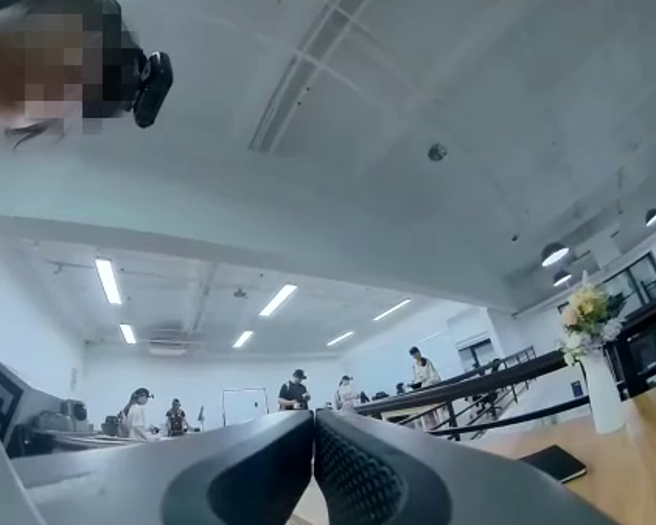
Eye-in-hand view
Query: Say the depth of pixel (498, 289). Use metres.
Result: ~4.826 m
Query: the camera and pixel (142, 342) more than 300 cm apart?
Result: yes
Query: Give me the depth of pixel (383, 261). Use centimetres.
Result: ~258.6 cm
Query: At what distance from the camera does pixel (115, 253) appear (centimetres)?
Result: ~287.6 cm
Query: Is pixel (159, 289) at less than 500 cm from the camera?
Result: yes
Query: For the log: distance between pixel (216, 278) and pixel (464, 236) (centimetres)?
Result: ~474.0 cm
